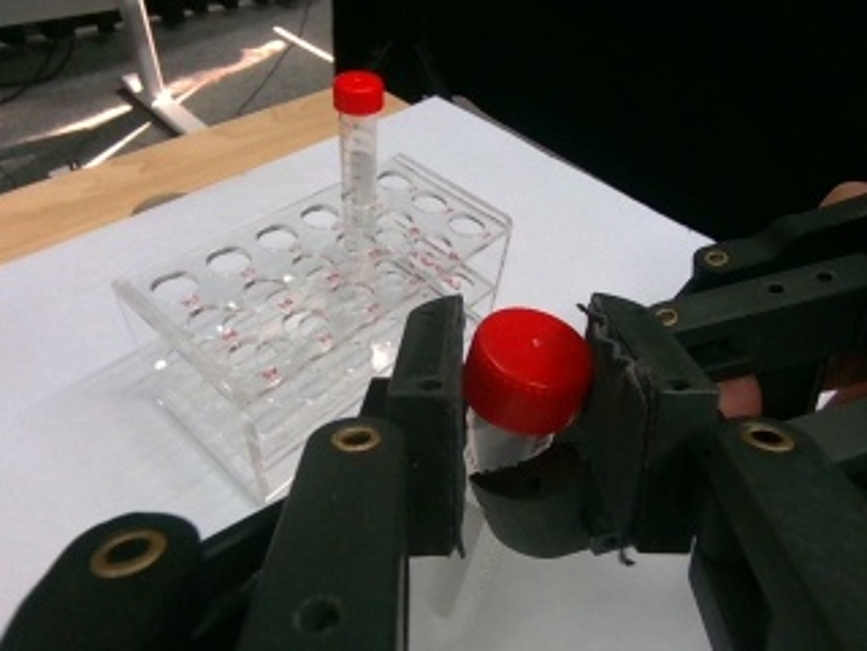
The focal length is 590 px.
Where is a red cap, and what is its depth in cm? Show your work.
Location: (529, 359)
Edges: (468, 352), (584, 391)
Span in the image = √((584 - 468)² + (391 - 352)²) = 122 px
Physical span ≈ 1.9 cm
Distance from the camera = focal length × physical span / span in the image = 590 × 1.9 / 122 = 9.2 cm
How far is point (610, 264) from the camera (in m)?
0.389
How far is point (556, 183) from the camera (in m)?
0.448
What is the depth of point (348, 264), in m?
0.253
